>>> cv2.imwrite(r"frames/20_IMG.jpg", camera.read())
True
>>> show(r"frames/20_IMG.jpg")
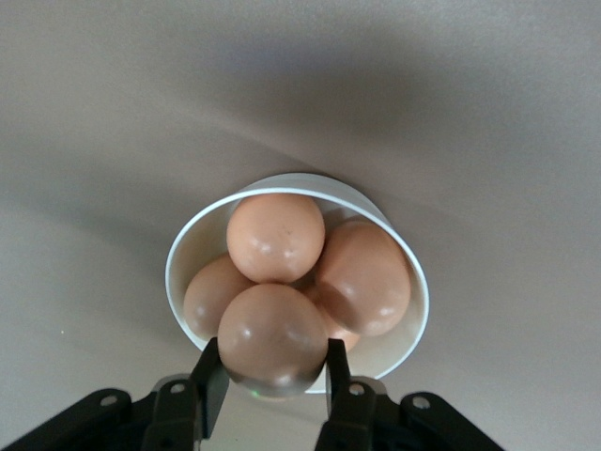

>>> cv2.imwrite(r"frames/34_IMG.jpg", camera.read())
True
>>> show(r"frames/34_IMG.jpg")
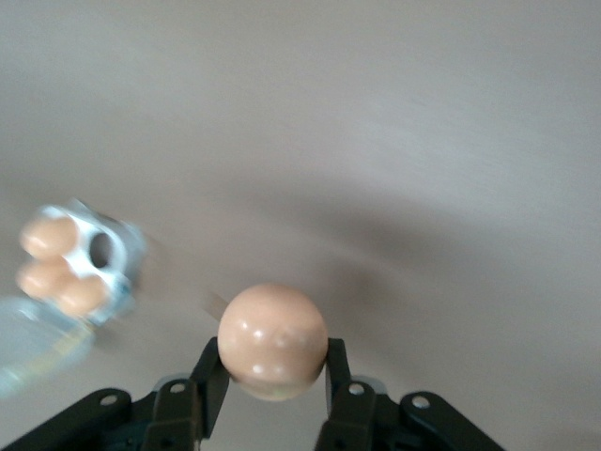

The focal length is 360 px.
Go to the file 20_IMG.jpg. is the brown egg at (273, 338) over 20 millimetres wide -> yes
